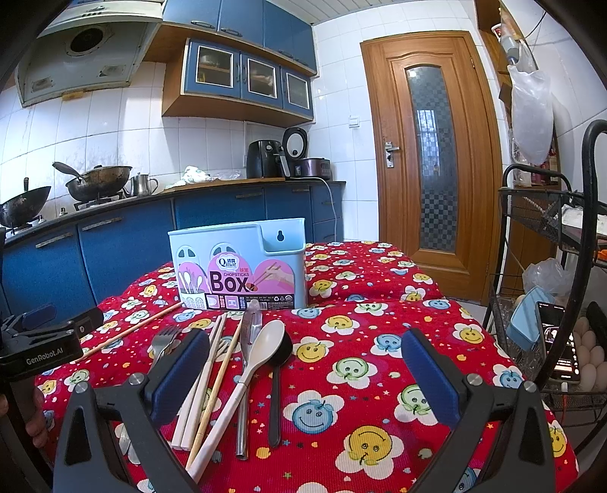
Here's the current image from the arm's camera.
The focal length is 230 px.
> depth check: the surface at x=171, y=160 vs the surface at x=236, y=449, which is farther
surface at x=171, y=160
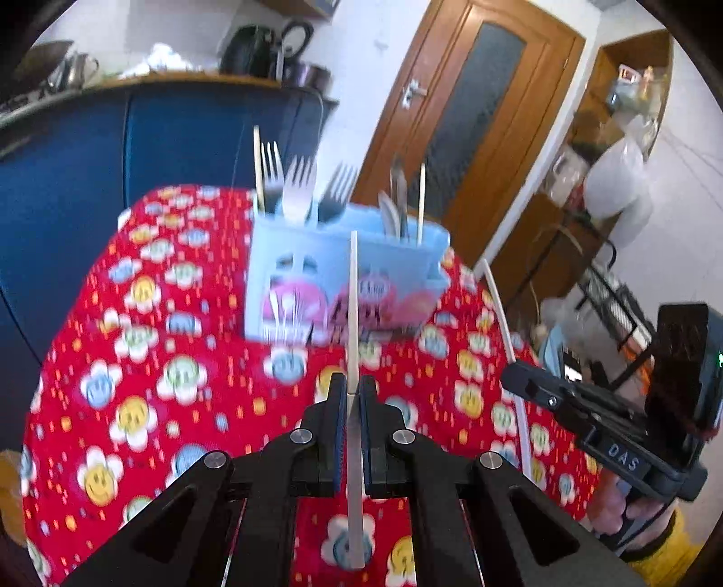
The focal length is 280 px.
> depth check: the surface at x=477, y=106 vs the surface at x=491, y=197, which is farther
surface at x=491, y=197
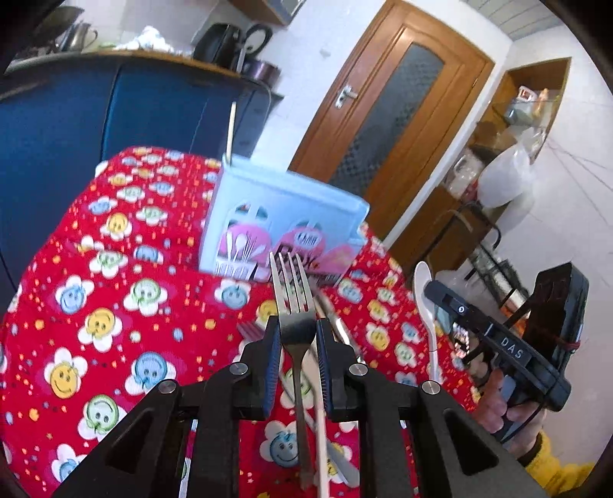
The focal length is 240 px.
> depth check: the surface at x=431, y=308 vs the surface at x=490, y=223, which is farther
surface at x=490, y=223
